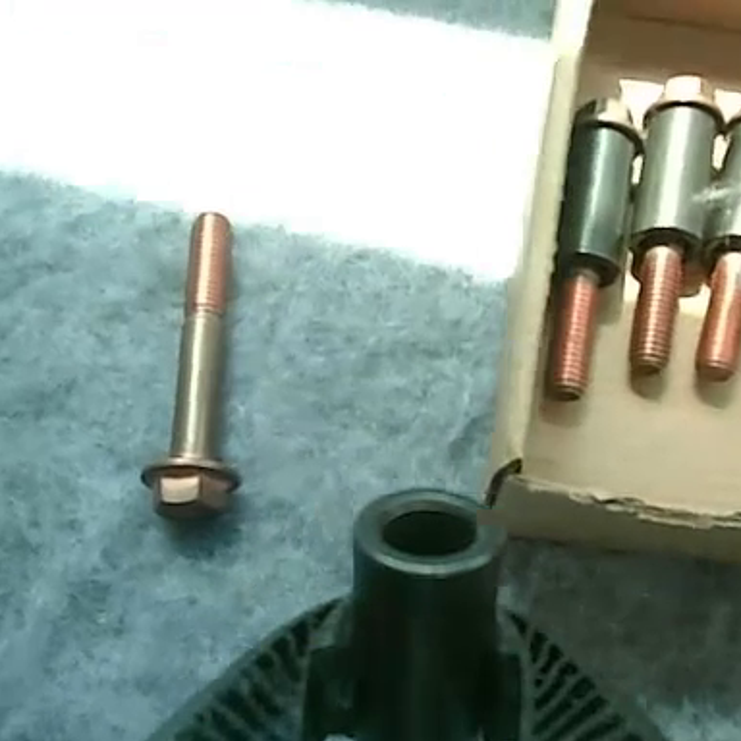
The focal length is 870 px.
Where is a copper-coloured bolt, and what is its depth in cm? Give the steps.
Position in the image: (581, 288)
Edge pixels: (565, 399), (580, 271)
Apparent span = sqrt((580 - 565)^2 + (399 - 271)^2) = 129 px
Physical span: about 3.1 cm
Distance from the camera = focal length * physical span / apparent span = 870 * 3.1 / 129 = 20.9 cm
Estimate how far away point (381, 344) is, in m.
0.207
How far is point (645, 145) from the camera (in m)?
0.212
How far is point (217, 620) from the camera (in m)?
0.186
